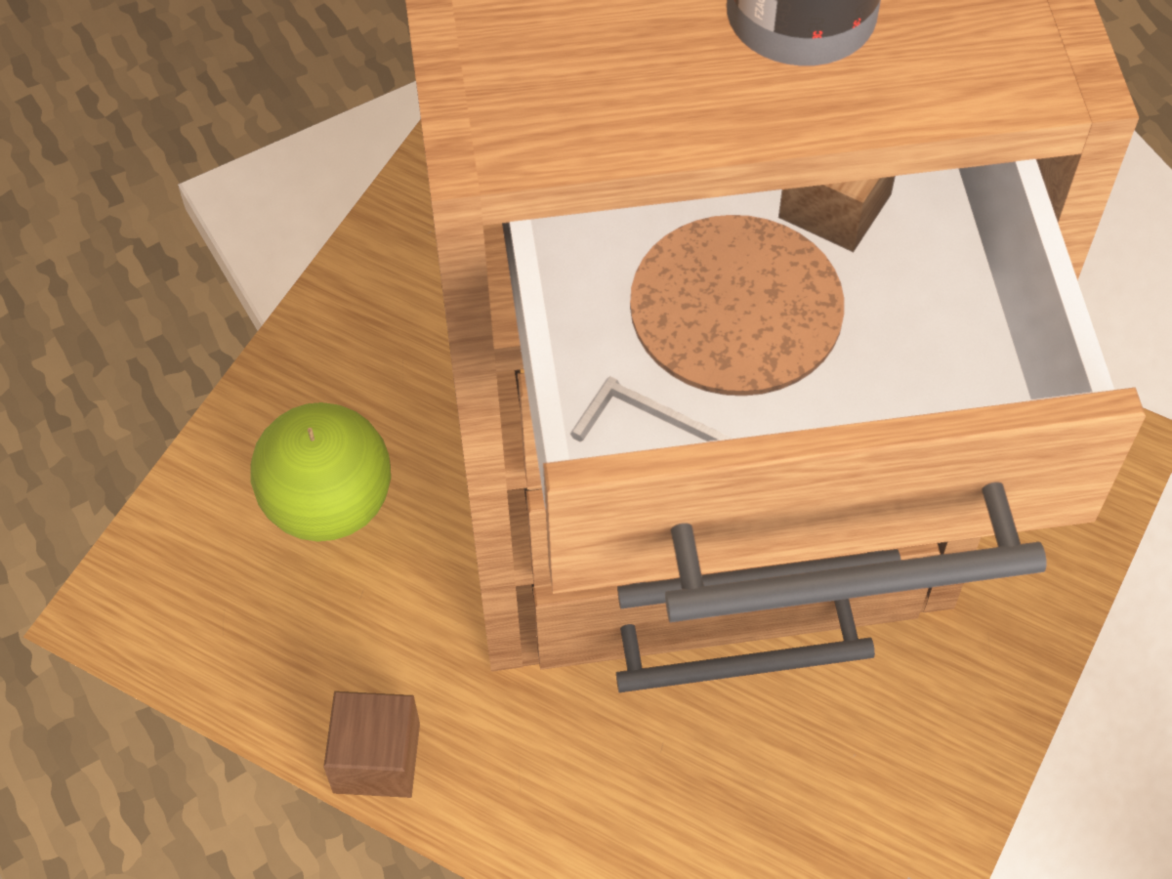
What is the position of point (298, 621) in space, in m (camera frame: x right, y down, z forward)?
(-0.162, 0.102, 1.046)

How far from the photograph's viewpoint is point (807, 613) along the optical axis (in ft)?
3.266

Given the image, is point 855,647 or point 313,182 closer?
point 855,647

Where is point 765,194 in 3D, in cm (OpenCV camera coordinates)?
(7.6, -10.4, 79.2)

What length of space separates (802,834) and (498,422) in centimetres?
31.6

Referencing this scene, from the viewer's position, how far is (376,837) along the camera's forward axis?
1699 mm

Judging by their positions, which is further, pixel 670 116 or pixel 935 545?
pixel 935 545

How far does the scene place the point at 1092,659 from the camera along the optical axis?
1.031m

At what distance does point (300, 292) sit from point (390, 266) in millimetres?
59

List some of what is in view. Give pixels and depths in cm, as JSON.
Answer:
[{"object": "hex key", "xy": [643, 404], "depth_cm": 73.3}]

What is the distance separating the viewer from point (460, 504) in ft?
3.553

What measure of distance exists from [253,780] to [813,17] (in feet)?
3.985

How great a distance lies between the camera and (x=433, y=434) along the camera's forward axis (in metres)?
1.108

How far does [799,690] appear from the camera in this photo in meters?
1.022

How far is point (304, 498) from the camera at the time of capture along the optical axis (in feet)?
3.336

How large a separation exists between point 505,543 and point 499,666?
0.473 ft

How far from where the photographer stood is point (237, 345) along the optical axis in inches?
77.77
